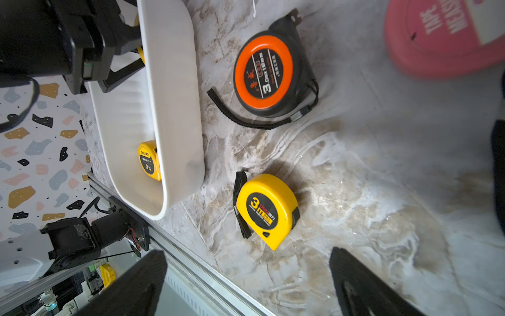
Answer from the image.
Question: Estimate how far the yellow tape measure @ x=266, y=208 sits to the left or right of the gripper tips. Measure in cm. Tell me briefly.
Answer: Roughly 1.5 cm to the right for the yellow tape measure @ x=266, y=208.

Question: How far ahead, along the approach direction, is the yellow tape measure @ x=266, y=208 from the gripper fingers, in cm? Tell me briefly.
Answer: About 5.9 cm.

